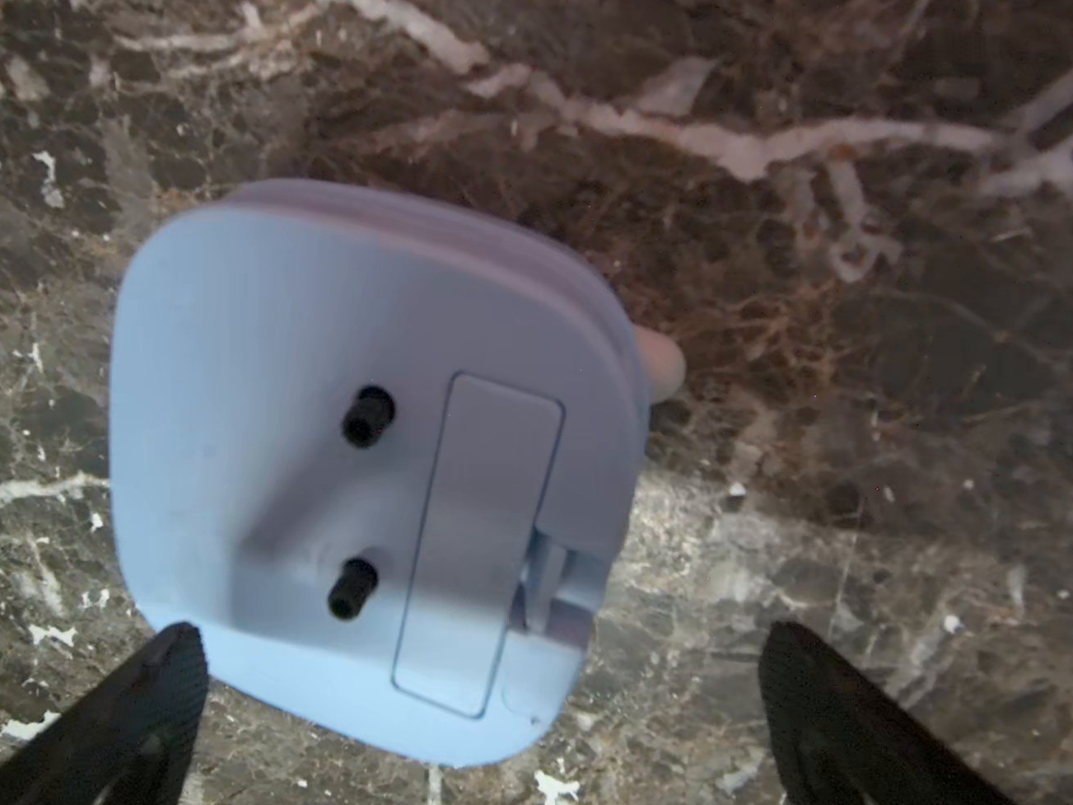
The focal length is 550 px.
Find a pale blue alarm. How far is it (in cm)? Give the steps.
Location: (310, 440)
Edges: (111, 391), (623, 536)
Apparent size = sqrt((623 - 111)^2 + (536 - 391)^2) = 532 px
True size: about 8.7 cm
Depth = focal length * true size / apparent size = 550 * 8.7 / 532 = 9.0 cm
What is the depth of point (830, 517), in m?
0.113
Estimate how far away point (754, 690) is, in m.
0.127
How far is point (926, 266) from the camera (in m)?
0.098
